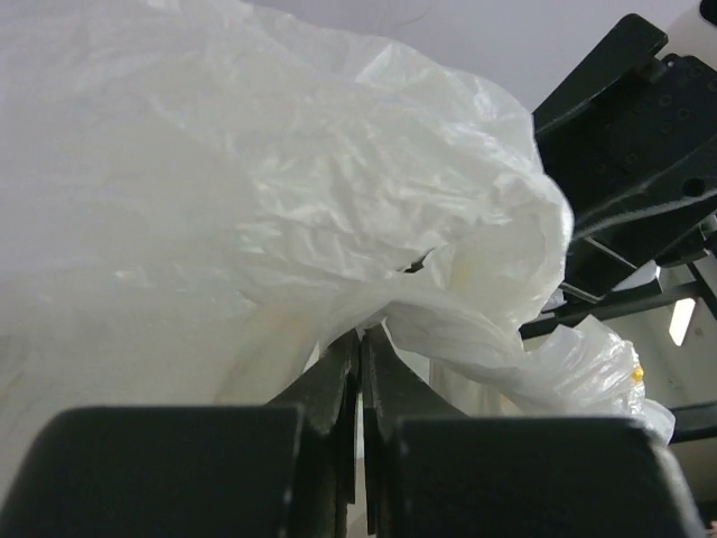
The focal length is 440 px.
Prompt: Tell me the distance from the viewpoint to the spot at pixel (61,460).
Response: 32 mm

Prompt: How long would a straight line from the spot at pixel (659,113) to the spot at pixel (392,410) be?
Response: 203 mm

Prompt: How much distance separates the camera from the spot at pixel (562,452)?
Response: 32 mm

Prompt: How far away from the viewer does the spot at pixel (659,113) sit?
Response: 199 mm

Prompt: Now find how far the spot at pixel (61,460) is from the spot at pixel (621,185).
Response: 228 mm

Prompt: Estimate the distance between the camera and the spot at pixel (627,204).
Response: 179 mm

